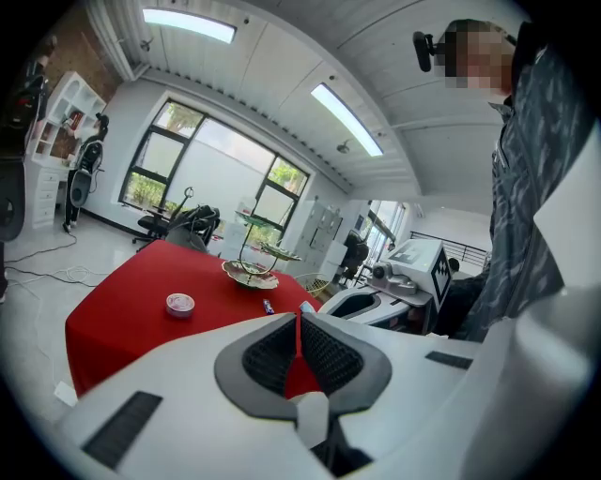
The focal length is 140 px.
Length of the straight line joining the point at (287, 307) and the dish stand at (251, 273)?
0.21 m.
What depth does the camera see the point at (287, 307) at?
0.53 m.
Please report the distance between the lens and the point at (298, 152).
2.73 m.
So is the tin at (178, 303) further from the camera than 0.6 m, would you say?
No.
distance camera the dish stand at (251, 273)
0.59 m.
